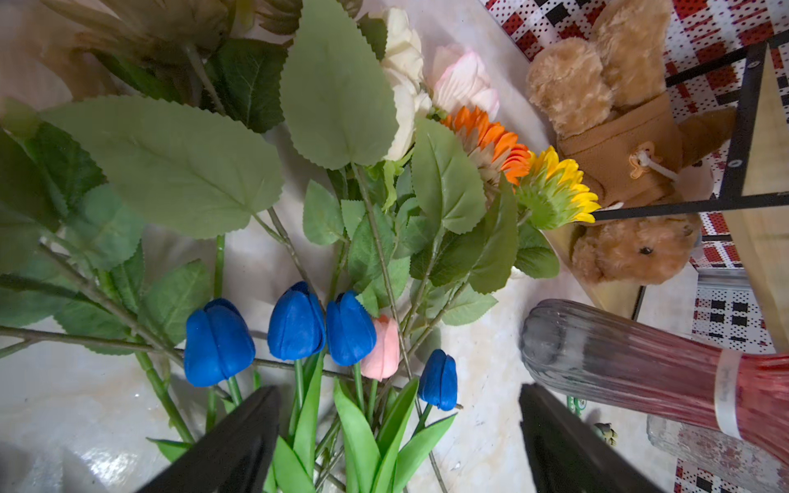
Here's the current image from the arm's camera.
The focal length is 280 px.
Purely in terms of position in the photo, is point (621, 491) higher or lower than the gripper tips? In the photo, point (621, 491) appears lower than the gripper tips.
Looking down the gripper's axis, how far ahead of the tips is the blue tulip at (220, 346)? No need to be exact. 0.05 metres.
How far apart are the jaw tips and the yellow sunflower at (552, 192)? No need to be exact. Close to 0.23 metres.
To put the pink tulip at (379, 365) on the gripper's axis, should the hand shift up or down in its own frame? To aim directly at the pink tulip at (379, 365), the end effector must shift, in its own frame, down.
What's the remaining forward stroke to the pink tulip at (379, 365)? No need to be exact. 0.08 metres more.
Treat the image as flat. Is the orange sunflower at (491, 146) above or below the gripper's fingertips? The orange sunflower at (491, 146) appears above the gripper's fingertips in the image.
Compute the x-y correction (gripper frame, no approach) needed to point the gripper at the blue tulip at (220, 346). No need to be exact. It's 0.10 metres left and 0.03 metres down in the gripper's frame.
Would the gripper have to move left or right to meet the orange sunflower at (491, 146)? Right, as far as I can tell.
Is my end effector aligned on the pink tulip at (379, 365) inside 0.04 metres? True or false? false
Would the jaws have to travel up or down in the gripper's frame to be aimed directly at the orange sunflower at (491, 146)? It's up in the gripper's frame.
